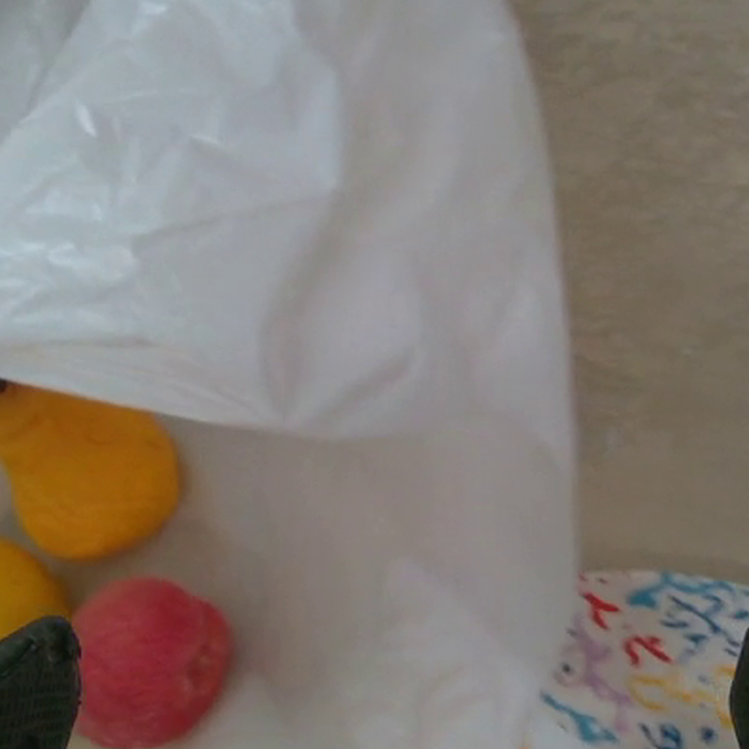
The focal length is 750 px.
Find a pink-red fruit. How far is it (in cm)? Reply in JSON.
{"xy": [149, 661], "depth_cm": 25.4}
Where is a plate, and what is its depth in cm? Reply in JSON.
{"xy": [687, 651], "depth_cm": 23.8}
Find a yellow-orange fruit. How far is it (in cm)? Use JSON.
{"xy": [83, 468], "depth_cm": 28.8}
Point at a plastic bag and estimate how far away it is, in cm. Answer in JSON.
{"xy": [272, 248], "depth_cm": 13.5}
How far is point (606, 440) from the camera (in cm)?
28.0
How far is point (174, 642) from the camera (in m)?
0.258
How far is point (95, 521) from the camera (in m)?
0.286
